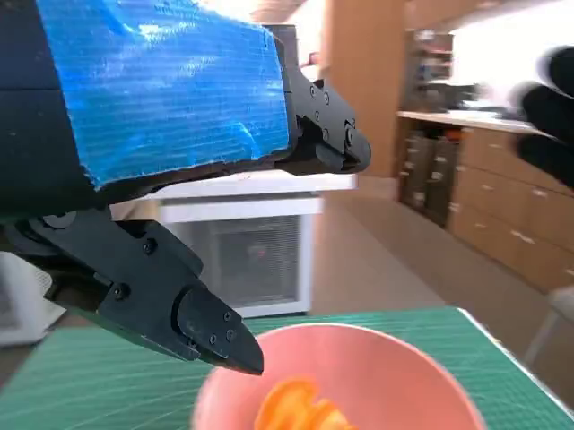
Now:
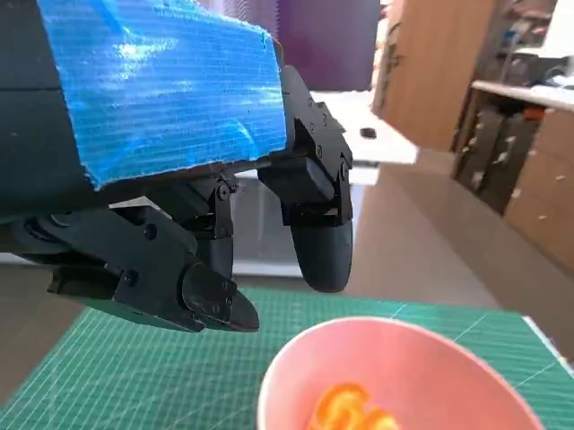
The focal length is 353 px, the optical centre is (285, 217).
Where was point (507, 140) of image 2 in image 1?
[436, 160]
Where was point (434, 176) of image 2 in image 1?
[378, 199]
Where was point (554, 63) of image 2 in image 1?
[463, 90]
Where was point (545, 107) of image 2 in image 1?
[463, 128]
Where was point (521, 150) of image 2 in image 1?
[449, 167]
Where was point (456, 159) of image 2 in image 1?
[398, 184]
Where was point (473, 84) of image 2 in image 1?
[402, 113]
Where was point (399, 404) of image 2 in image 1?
[349, 403]
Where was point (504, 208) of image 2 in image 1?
[445, 221]
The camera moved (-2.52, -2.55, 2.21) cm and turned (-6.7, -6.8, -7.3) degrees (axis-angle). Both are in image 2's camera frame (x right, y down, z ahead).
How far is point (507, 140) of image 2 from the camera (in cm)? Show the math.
Same point in image 1: (436, 160)
Lens distortion: small
With the camera's turn undone = (436, 160) rotated by (6.7, 6.8, 7.3) degrees = (502, 136)
Shift in x = 502 - 507 = -5 px, too small to triangulate
Depth ≈ 274.4 cm
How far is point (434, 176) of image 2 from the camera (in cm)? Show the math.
Same point in image 1: (378, 199)
Lens distortion: small
With the camera's turn undone = (378, 199) rotated by (6.7, 6.8, 7.3) degrees = (430, 171)
Shift in y = 171 - 176 = -5 px, too small to triangulate
Depth ≈ 356.3 cm
